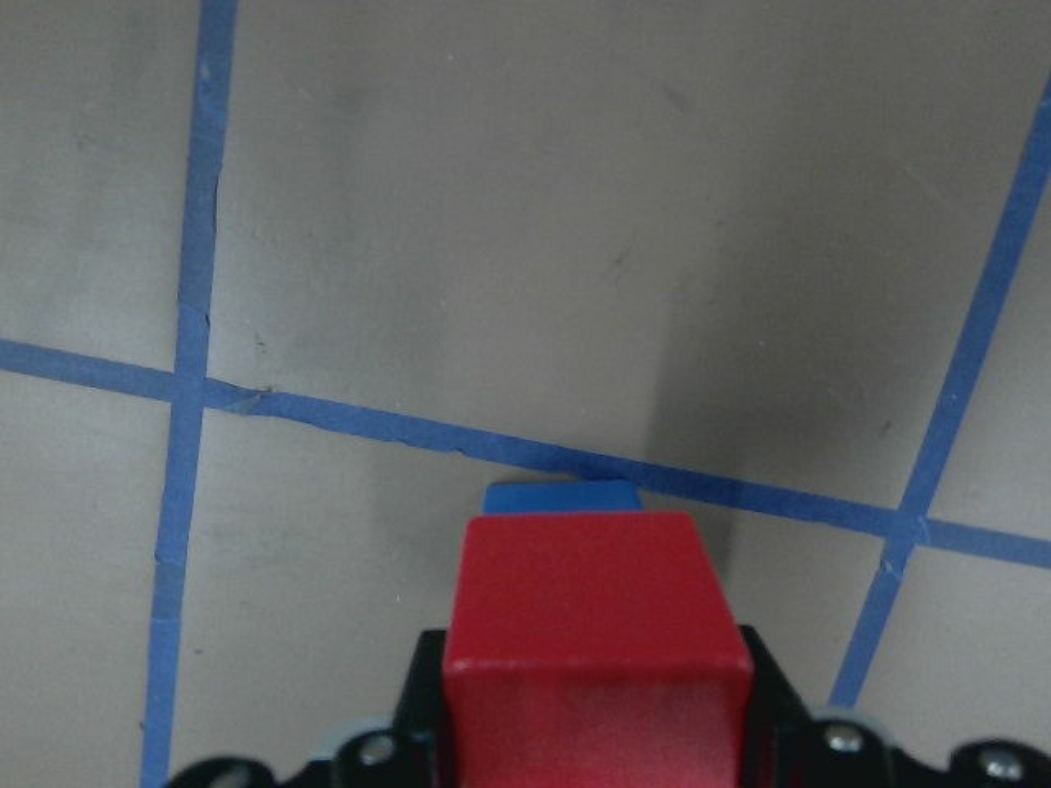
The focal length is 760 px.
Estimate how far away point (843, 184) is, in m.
0.224
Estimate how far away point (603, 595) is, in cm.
14.0
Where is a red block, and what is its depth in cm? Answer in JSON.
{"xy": [600, 664], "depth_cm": 12.4}
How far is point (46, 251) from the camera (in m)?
0.230
